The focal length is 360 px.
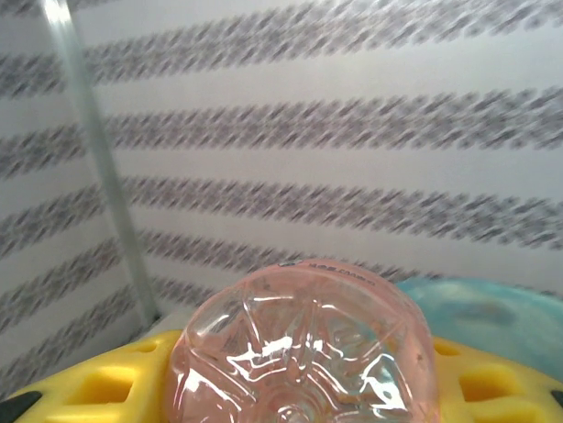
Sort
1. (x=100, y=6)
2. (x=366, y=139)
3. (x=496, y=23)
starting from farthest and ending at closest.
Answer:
1. (x=100, y=6)
2. (x=366, y=139)
3. (x=496, y=23)

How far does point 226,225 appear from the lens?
735mm

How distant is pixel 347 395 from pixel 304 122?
20.72 inches

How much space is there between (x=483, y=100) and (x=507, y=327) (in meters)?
0.278

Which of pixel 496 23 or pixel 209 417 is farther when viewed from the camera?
pixel 496 23

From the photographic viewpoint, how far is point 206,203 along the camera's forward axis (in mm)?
737

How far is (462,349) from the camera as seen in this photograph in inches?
3.23

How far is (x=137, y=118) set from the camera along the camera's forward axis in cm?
73.4

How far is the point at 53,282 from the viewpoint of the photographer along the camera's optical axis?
0.743 m

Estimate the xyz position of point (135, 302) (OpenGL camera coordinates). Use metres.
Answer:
(-0.382, -0.237, -0.934)

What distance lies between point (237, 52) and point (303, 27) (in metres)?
0.121

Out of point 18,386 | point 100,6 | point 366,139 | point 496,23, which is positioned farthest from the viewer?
point 100,6

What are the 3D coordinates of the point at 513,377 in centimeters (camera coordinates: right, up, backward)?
(4.5, -3.2, -6.9)

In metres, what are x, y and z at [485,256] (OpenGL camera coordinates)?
(0.294, -0.065, -0.516)

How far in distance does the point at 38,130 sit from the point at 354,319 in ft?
2.630

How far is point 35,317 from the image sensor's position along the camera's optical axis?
0.716 m

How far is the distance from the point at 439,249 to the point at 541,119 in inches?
8.49

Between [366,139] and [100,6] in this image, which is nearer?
[366,139]

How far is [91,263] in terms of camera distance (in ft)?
2.672

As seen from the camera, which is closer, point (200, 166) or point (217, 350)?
point (217, 350)

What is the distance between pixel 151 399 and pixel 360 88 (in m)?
0.506

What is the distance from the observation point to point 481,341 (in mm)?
443

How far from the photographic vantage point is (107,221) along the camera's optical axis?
84.2cm
